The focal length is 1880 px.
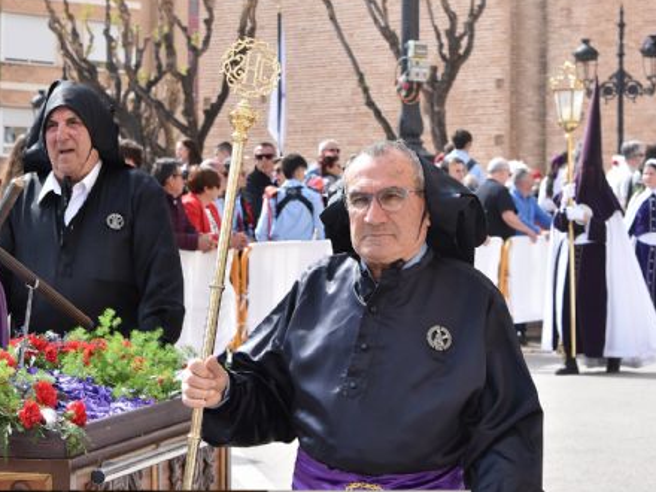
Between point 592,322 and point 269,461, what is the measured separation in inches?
274

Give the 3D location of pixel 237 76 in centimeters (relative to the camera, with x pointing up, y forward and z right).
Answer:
(47, 524, -25)

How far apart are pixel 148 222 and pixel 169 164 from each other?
28.2 feet

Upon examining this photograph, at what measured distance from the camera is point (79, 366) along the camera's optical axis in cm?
621

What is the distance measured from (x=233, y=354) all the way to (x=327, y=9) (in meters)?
39.0

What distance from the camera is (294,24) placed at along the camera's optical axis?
45.2 meters

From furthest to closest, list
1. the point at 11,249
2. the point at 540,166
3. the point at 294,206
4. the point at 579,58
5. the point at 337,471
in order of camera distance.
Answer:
the point at 540,166 > the point at 579,58 > the point at 294,206 > the point at 11,249 > the point at 337,471

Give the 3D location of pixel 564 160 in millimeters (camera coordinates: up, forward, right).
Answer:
(901, 19875, 2482)

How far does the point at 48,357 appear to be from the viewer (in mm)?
6405

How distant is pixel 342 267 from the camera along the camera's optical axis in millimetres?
5089

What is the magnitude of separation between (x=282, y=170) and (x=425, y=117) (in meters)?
24.5

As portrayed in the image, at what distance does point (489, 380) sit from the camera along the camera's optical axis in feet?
15.9

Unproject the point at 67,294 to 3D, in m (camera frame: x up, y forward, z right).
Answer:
(-0.18, 7.09, -0.98)

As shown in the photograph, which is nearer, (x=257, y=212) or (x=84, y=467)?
(x=84, y=467)

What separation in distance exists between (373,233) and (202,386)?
2.00 ft

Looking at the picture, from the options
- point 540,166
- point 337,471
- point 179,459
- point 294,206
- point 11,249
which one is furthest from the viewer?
point 540,166

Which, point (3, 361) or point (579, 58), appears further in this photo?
point (579, 58)

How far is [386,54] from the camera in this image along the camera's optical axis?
1713 inches

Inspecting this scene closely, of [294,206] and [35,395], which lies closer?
[35,395]

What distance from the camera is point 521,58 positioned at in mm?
42055

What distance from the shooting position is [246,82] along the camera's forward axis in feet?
17.2

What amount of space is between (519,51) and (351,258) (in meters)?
37.4

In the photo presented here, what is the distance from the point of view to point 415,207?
16.3 ft
